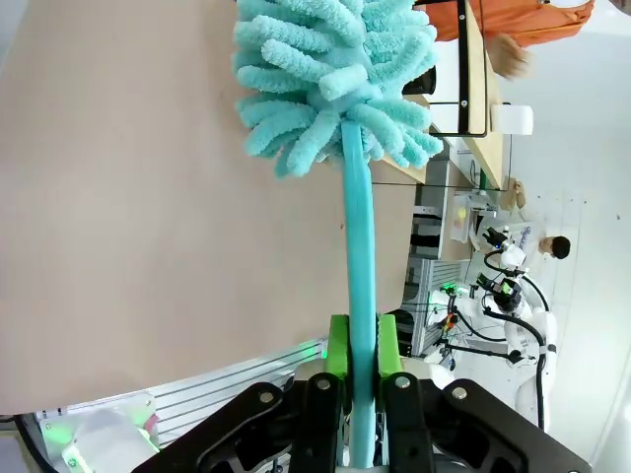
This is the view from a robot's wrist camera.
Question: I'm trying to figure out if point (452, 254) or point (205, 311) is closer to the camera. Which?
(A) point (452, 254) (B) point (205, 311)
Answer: B

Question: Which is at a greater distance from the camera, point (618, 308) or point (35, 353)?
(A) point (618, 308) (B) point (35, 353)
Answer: A

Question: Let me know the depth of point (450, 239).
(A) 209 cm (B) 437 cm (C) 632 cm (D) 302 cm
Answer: A

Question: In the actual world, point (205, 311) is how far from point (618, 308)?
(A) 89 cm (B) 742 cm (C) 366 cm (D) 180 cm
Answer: C

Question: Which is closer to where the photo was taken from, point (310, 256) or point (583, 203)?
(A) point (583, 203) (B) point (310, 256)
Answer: B

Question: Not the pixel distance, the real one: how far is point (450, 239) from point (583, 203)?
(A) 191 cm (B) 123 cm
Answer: A

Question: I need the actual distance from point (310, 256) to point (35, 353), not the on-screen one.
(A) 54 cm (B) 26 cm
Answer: A

